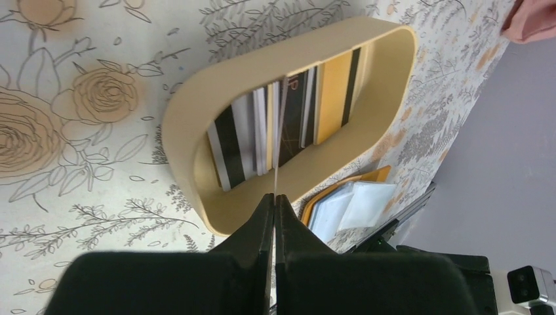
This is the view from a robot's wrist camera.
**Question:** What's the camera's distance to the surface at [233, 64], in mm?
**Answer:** 142 millimetres

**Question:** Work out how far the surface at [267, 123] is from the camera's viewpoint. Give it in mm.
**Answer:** 189 millimetres

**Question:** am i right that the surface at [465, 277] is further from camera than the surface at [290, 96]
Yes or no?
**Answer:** yes

